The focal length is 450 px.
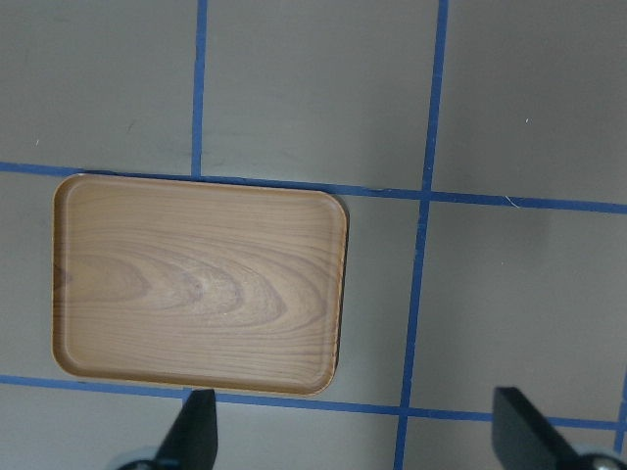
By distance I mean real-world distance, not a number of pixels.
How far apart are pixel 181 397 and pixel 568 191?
0.476 metres

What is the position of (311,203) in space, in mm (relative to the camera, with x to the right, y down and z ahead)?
(-7, -33, 481)

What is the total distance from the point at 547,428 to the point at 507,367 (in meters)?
0.418

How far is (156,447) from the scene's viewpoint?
0.519 metres

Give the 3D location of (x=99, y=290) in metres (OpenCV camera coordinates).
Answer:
(-0.240, 0.062, 0.497)

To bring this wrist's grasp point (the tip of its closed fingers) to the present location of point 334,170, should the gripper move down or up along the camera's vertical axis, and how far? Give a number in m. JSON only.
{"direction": "up", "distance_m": 0.125}

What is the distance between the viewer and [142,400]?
0.512m

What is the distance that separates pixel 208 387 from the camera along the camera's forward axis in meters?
0.508

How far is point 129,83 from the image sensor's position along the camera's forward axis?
0.472 metres

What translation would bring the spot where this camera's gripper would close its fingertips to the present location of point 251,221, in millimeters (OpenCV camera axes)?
(-83, -72, 325)

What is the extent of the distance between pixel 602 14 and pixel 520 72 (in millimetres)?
98

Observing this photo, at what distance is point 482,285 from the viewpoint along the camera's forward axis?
489 mm

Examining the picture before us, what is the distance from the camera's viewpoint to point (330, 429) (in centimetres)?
51.2

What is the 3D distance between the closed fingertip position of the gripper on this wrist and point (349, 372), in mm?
357

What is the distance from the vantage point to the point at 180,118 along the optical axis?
475 millimetres

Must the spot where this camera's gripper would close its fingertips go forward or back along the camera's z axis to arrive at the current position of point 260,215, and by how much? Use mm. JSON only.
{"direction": "forward", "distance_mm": 324}

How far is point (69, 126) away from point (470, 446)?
56.2cm

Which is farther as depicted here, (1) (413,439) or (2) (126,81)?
(1) (413,439)

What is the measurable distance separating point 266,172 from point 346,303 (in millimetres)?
165

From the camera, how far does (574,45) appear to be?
1.502ft

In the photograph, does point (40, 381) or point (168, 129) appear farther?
point (40, 381)

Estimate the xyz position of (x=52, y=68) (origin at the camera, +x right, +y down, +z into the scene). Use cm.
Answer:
(-27.7, -17.4, 47.1)

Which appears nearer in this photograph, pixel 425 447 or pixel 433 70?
pixel 433 70

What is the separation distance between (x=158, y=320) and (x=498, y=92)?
43.6 cm

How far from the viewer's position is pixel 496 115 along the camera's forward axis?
0.468 metres
